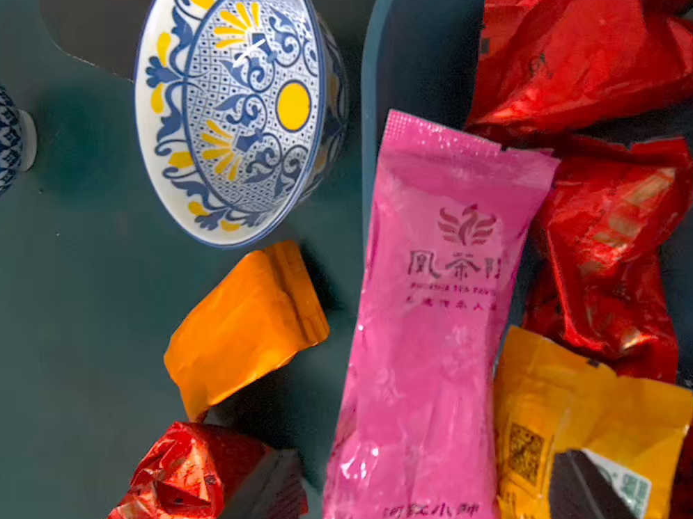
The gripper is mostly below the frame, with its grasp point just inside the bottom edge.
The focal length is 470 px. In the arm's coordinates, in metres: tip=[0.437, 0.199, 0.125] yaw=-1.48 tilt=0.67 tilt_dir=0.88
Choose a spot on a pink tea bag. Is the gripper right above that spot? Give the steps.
Pink tea bag: pixel (440, 318)
Spot straight below the gripper: (472, 419)
Offset right in the image ~ -0.009 m
Offset up in the image ~ 0.025 m
Image right, in the arm's axes = (cos(yaw), sin(yaw)) = (cos(-1.48), sin(-1.48)) = (0.091, -0.996)
Image up, in the arm's axes = (-sin(yaw), cos(yaw)) = (0.996, 0.091)
Move = offset right * image right + offset up * image up = -0.009 * (0.091, -0.996) + 0.025 * (0.996, 0.091) = (0.024, 0.011) m
Goal = tip + move = (0.437, 0.199) + (0.024, 0.011) = (0.461, 0.210) m
Length of the move = sqrt(0.024**2 + 0.011**2) = 0.026 m
Lined up (within 0.02 m)? 0.026 >= 0.02, so no
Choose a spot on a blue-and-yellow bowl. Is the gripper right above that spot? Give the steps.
Blue-and-yellow bowl: pixel (239, 93)
Spot straight below the gripper: (472, 419)
Offset right in the image ~ -0.144 m
Offset up in the image ~ 0.112 m
Image right, in the arm's axes = (cos(yaw), sin(yaw)) = (cos(-1.48), sin(-1.48)) = (0.091, -0.996)
Image up, in the arm's axes = (-sin(yaw), cos(yaw)) = (0.996, 0.091)
Move = offset right * image right + offset up * image up = -0.144 * (0.091, -0.996) + 0.112 * (0.996, 0.091) = (0.098, 0.154) m
Goal = tip + move = (0.437, 0.199) + (0.098, 0.154) = (0.535, 0.353) m
Length of the move = sqrt(0.098**2 + 0.154**2) = 0.183 m
Lined up (within 0.02 m)? 0.183 >= 0.02, so no
